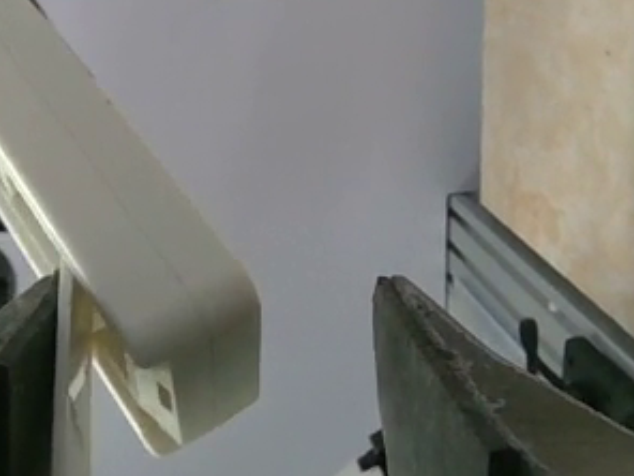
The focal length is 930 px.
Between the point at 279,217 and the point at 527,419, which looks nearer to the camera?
the point at 527,419

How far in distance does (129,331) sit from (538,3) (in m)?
0.511

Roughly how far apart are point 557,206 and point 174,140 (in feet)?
0.933

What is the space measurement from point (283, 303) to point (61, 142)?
644 millimetres

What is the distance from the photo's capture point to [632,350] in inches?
21.03

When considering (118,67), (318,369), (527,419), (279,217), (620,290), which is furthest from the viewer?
(318,369)

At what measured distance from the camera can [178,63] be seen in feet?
2.215

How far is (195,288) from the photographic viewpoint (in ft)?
0.408

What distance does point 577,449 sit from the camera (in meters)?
0.084

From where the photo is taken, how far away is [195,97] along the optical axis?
0.690 metres

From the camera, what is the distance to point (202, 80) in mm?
686

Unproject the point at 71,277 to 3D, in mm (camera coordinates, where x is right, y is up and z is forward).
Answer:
(-35, -5, 129)

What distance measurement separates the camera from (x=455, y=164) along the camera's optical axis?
76.5 centimetres

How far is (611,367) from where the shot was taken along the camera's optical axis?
54.5 centimetres

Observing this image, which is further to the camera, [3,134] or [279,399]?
[279,399]

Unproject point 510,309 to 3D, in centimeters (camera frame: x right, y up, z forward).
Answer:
(13.8, -5.0, 68.7)

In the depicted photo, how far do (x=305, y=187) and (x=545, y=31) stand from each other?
240 millimetres

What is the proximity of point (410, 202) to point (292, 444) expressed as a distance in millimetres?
241

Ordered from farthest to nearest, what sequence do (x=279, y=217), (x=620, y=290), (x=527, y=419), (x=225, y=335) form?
(x=279, y=217) > (x=620, y=290) > (x=225, y=335) > (x=527, y=419)

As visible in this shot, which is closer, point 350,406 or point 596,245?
point 596,245

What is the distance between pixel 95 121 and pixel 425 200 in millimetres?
646

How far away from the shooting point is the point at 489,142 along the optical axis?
2.247 feet

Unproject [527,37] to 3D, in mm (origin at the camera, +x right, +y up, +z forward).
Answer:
(135, 130, 599)
